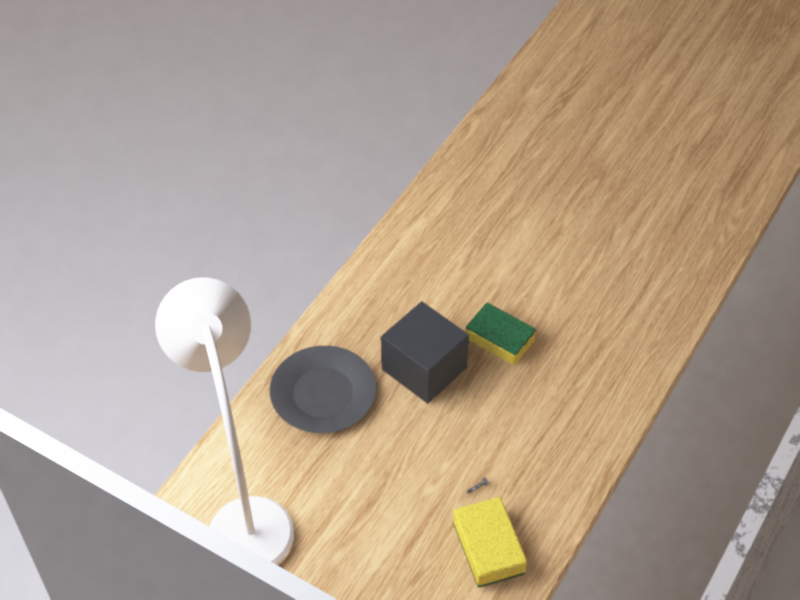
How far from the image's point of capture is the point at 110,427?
118.23 inches

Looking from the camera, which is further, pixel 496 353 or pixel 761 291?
pixel 761 291

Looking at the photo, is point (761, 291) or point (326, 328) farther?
point (761, 291)

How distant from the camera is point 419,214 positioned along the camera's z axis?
2235 mm

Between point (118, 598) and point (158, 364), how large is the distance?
1.517 m

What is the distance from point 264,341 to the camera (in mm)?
3148

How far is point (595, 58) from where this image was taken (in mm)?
2468

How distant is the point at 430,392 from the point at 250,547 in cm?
34.8

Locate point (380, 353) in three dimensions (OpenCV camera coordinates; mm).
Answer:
(-29, 81, 2061)

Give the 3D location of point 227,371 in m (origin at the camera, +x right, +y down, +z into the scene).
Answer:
(-0.390, 0.162, 3.096)

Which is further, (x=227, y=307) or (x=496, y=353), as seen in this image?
(x=496, y=353)

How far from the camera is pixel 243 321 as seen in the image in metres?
1.850

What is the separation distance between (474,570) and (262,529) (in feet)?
0.959

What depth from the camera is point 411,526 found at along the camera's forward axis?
1.879 meters

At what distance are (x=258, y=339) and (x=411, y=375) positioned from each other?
1217mm

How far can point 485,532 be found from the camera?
72.14 inches

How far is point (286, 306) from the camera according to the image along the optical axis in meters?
3.211

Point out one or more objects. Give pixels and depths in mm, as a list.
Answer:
- plate (322,389): 2016 mm
